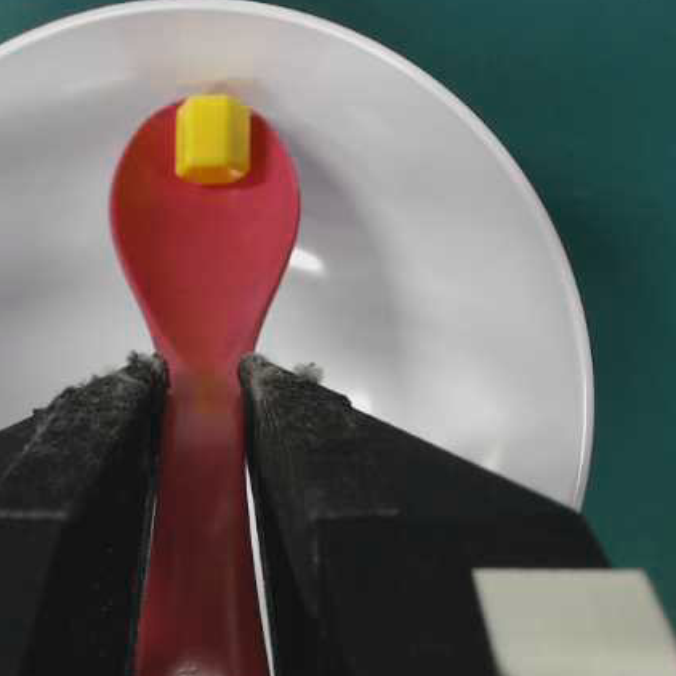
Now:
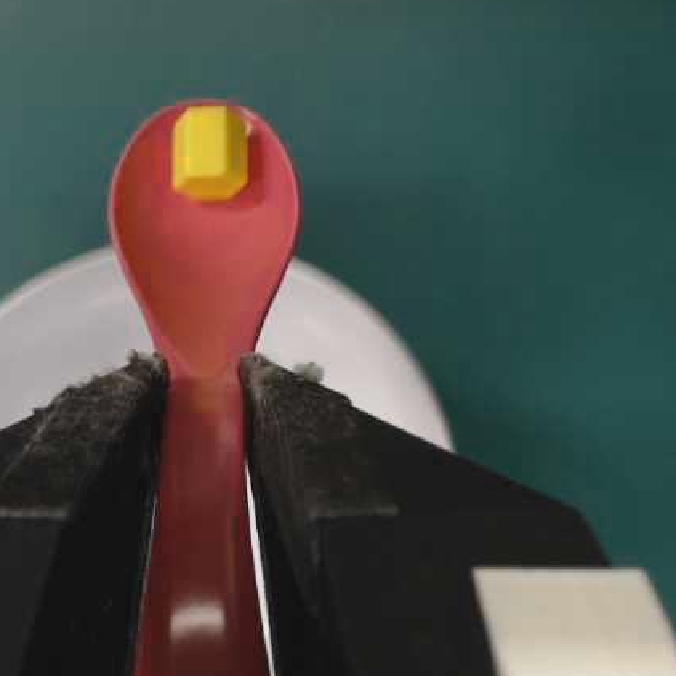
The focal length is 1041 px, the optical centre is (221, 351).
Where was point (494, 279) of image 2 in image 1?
[621, 45]
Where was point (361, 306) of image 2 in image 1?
[443, 108]
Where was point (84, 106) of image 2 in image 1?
out of view
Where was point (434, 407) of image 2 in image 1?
[551, 261]
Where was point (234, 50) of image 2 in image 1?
out of view
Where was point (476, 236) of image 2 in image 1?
out of view
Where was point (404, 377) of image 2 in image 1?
[506, 213]
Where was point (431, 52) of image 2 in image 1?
out of view
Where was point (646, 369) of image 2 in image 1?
out of view
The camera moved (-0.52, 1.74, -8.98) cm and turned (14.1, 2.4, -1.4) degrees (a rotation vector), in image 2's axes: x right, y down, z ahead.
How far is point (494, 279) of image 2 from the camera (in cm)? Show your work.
Same point in image 1: (621, 45)
Lens distortion: small
Without the rotation = (621, 45) rotated by (-14.1, -2.4, 1.4) degrees = (561, 321)
Disparity in x = 561 - 494 = 67 px
Pixels from centre = 561 - 221 = 340 px
Depth = (focal length * move right - pixels from centre * move ahead) / disparity = (1041 * (-0.52) - 340 * (-8.98)) / 67 = (-541.32 - (-3053.2)) / 67 = 2511.88 / 67 = 37.5 cm
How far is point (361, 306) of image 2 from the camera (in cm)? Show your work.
Same point in image 1: (443, 108)
Lens distortion: small
Without the rotation = (443, 108) rotated by (-14.1, -2.4, 1.4) degrees = (395, 374)
Disparity in y = 374 - 306 = 68 px
Pixels from centre = 374 - 351 = 23 px
Depth = (focal length * move down - pixels from centre * move ahead) / disparity = (1041 * 1.74 - 23 * (-8.98)) / 68 = (1811.34 - (-206.54)) / 68 = 2017.88 / 68 = 29.7 cm
